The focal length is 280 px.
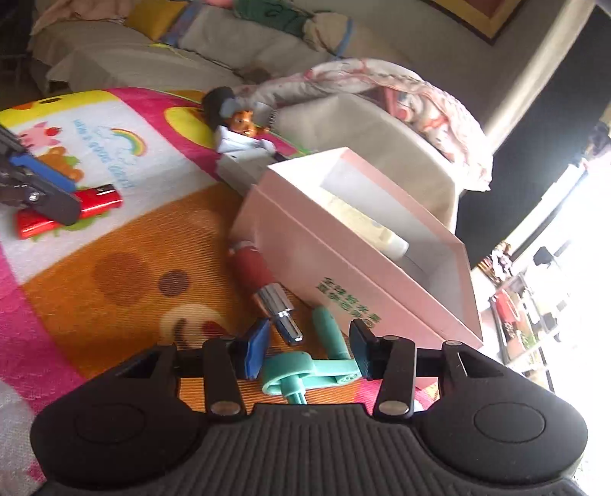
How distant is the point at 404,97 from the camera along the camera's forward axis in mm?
405

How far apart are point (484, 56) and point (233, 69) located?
1.09 m

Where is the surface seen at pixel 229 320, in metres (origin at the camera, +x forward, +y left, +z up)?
(0.165, 0.048, -0.038)

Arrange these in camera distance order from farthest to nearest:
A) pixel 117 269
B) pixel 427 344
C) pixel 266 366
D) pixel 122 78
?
pixel 122 78 > pixel 427 344 > pixel 117 269 > pixel 266 366

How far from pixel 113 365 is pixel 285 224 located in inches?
5.30

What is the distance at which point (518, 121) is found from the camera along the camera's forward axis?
576 mm

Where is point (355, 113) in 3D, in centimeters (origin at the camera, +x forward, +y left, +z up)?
(41.2, -7.4, 22.9)

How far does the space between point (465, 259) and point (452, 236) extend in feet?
0.16

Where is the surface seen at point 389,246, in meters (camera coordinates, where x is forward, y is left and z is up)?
(0.313, -0.091, 0.012)

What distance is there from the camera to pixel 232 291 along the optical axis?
0.18 m

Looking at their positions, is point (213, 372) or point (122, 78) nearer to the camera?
point (213, 372)

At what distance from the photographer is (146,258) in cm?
16.0

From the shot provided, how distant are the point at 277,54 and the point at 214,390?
1.24 meters

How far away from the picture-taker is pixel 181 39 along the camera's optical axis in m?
1.02

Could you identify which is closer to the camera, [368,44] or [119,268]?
[119,268]

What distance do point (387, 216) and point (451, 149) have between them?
0.804 ft

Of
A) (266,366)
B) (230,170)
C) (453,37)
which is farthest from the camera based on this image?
(453,37)

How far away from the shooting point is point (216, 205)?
0.23 meters

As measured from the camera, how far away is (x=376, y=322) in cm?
19.1

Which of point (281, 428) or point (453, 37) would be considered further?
point (453, 37)

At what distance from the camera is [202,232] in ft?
0.67

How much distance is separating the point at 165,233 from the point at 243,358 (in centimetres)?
13.0

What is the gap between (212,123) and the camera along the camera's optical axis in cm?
33.3
